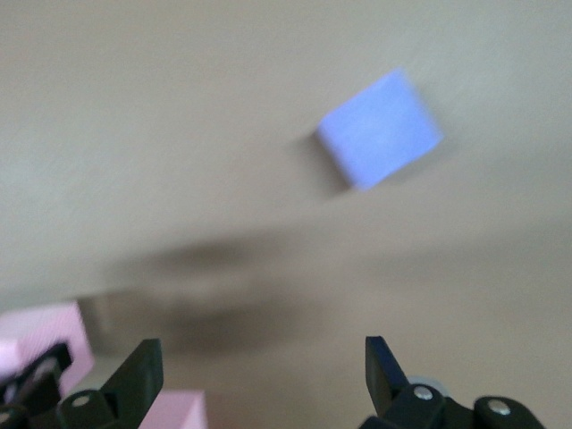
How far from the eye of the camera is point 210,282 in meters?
0.311

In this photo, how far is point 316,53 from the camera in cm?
28.1

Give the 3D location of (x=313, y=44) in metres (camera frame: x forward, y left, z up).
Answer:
(0.280, -0.020, 0.140)

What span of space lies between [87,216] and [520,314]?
394 millimetres

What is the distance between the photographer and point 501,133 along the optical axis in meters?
0.283

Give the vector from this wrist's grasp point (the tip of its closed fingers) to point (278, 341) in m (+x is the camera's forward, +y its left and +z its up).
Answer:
(0.152, -0.002, -0.056)

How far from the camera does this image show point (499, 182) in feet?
0.945

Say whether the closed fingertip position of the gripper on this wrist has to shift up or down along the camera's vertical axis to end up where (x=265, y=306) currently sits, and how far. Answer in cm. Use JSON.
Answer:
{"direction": "down", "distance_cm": 2.2}

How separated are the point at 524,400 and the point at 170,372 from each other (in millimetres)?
325

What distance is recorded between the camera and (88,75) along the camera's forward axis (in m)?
0.290

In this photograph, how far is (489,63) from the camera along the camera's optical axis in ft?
0.906

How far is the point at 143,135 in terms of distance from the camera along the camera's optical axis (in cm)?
29.5

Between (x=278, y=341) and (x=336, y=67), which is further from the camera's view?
(x=278, y=341)

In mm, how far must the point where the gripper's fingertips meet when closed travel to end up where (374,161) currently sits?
137

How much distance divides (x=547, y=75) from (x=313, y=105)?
0.189 m

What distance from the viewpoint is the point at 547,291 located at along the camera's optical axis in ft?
0.977

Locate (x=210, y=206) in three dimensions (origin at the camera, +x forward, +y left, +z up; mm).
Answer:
(301, 68, 8)

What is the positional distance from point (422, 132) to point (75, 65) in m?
0.284

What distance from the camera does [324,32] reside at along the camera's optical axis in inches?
10.98

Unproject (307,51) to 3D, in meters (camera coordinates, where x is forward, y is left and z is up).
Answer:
(0.281, -0.015, 0.135)

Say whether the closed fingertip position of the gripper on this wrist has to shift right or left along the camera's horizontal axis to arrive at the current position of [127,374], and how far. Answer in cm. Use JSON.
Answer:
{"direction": "left", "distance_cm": 4.5}

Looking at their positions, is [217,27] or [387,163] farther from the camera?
[217,27]

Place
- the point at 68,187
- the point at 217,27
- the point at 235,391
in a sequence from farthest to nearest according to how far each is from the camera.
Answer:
the point at 235,391 → the point at 68,187 → the point at 217,27

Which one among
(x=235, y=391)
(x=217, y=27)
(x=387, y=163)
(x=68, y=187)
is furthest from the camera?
(x=235, y=391)

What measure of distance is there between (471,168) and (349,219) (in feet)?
0.362

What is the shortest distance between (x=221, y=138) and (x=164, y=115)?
0.172 feet

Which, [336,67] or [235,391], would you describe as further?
[235,391]
